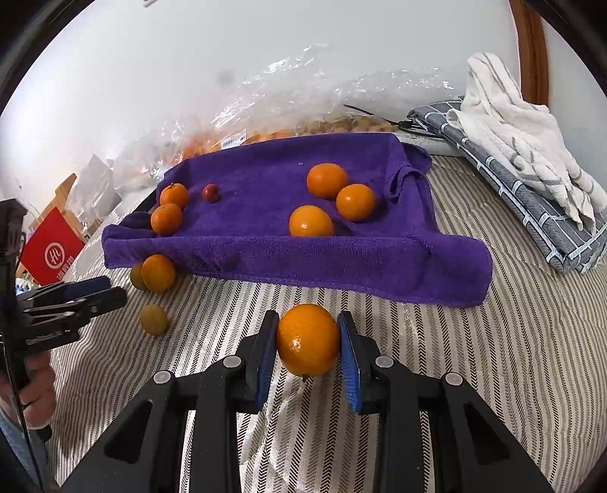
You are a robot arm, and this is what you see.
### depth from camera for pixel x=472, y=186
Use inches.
roughly 8.4 in

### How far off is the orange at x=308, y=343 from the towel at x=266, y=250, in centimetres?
roughly 7.4 cm

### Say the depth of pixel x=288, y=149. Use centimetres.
roughly 29.4 cm

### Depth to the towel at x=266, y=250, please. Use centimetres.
roughly 15.0 cm

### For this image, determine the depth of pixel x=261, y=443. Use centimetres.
roughly 9.3 cm

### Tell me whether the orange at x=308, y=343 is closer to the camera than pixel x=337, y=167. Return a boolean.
true

